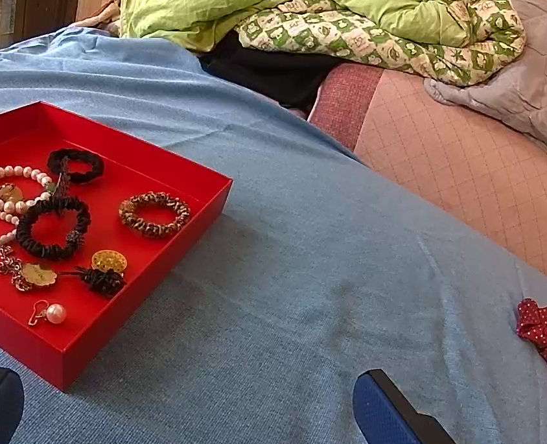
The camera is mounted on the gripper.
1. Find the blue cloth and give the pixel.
(261,328)
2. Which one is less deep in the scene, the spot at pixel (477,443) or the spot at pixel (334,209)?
spot at pixel (477,443)
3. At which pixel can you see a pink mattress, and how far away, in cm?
(488,198), 64.0 centimeters
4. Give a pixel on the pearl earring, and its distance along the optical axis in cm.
(54,313), 19.9 centimeters
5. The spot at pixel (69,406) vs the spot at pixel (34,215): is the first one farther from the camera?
nope
